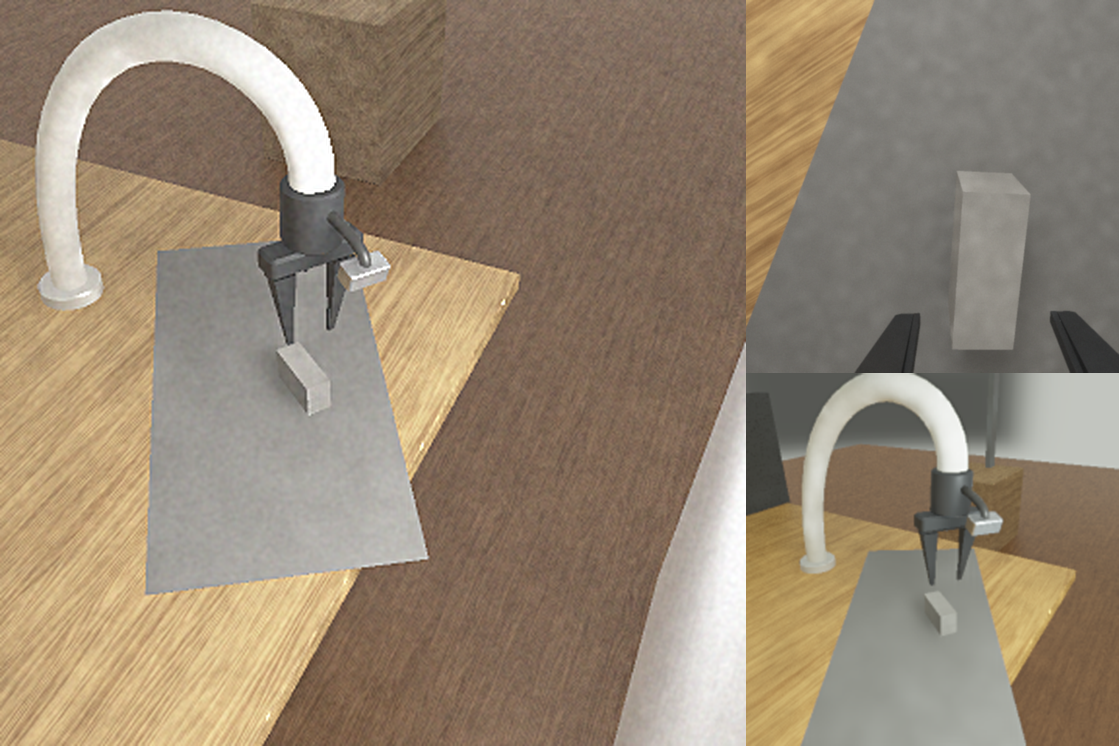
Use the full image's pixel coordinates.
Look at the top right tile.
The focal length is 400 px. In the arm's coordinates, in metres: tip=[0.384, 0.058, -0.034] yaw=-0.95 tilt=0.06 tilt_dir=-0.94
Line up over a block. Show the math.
Block: at (986, 259)
Going straight down, the gripper lands at: (971, 259)
Gap right in the image ≈ 0.009 m
Gap up in the image ≈ 0.000 m
Image right, in the arm's axes = (cos(yaw), sin(yaw)) = (cos(-0.95), sin(-0.95)) = (0.582, -0.813)
Image up, in the arm's axes = (-sin(yaw), cos(yaw)) = (0.813, 0.582)
Move = gap right * image right + gap up * image up = 0.009 * (0.582, -0.813) + 0.000 * (0.813, 0.582) = (0.005, -0.007) m
Target = tip + move = (0.384, 0.058) + (0.005, -0.007) = (0.389, 0.051) m
Length of the move = sqrt(0.005^2 + (-0.007)^2) = 0.009 m
Lined up already (within 0.02 m)? 0.009 < 0.02, so yes
